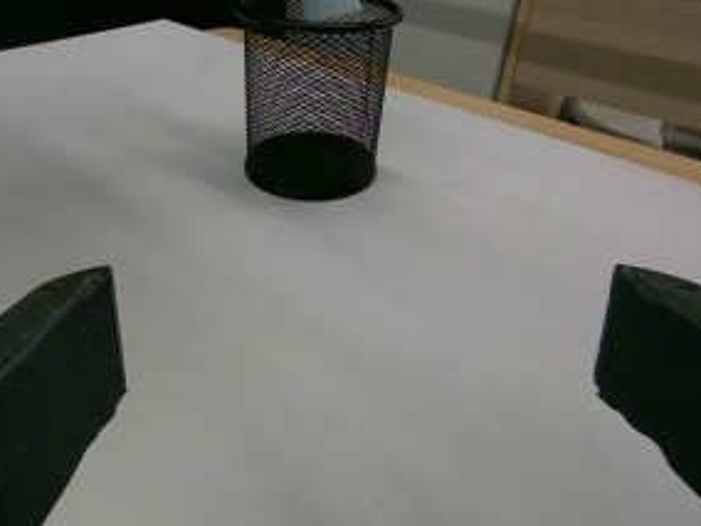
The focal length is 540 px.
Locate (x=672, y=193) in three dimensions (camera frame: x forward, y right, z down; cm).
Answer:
(34.7, 20.0, -4.3)

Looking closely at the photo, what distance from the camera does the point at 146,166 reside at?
0.33 metres

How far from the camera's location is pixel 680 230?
0.31 meters

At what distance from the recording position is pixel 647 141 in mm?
1691

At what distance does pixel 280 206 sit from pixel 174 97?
19.0cm

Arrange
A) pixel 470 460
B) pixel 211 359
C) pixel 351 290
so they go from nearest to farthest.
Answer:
pixel 470 460
pixel 211 359
pixel 351 290

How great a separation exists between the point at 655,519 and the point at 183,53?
0.52m

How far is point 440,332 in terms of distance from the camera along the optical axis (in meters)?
0.23

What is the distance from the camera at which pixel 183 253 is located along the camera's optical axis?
0.850 feet

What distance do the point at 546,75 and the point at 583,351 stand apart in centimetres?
133.8

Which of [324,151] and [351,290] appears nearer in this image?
[351,290]

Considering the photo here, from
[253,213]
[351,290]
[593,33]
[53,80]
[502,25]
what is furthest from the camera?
[502,25]

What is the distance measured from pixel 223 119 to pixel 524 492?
1.054 ft

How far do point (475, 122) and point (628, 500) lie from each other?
0.31 m

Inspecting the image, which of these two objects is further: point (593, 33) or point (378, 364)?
point (593, 33)

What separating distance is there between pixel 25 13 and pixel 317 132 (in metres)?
1.03

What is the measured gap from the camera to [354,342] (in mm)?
221

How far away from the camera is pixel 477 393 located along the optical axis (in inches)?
8.09

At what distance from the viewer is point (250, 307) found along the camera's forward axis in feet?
0.76

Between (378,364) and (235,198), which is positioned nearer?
(378,364)

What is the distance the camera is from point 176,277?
244mm

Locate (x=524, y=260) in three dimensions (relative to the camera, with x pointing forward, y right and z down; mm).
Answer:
(278, 87, -1)

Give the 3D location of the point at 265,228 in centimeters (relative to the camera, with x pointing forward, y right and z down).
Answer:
(28.2, -4.6, -1.8)
